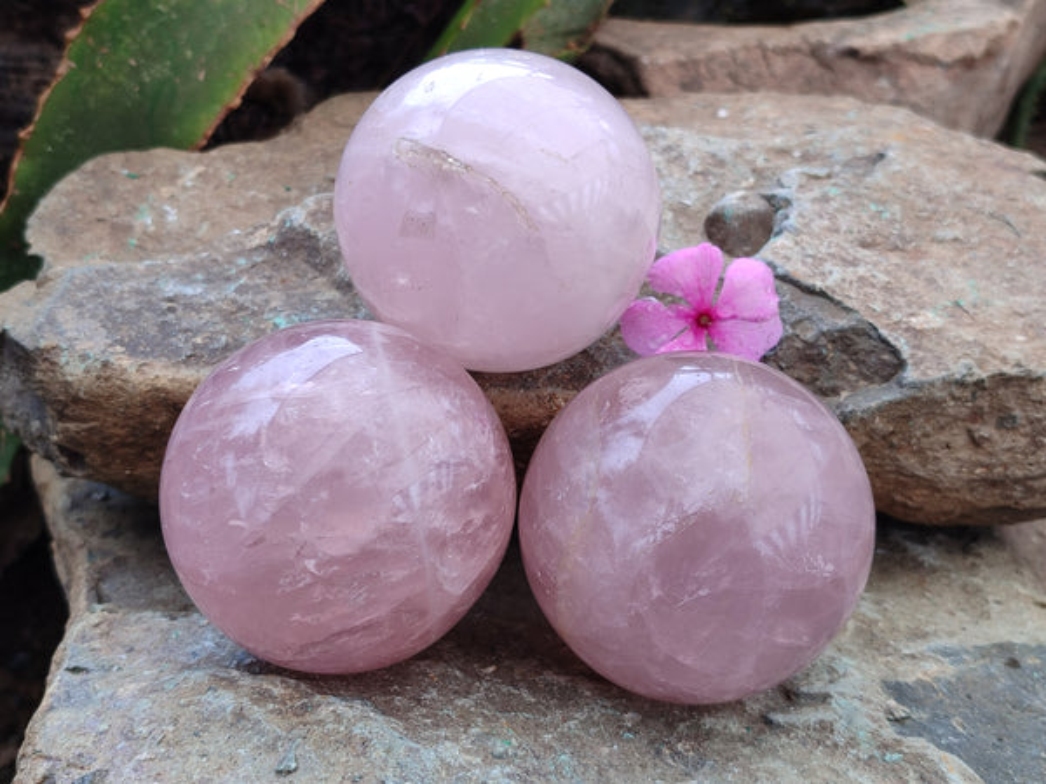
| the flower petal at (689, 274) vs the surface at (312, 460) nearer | The surface at (312, 460) |
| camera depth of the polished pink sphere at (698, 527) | 31.8 cm |
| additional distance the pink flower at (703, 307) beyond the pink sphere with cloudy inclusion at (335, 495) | 4.9 cm |
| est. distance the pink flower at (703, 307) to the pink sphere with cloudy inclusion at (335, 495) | 9.8 cm |
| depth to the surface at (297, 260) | 41.0 cm |
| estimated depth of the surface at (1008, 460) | 37.9 cm |
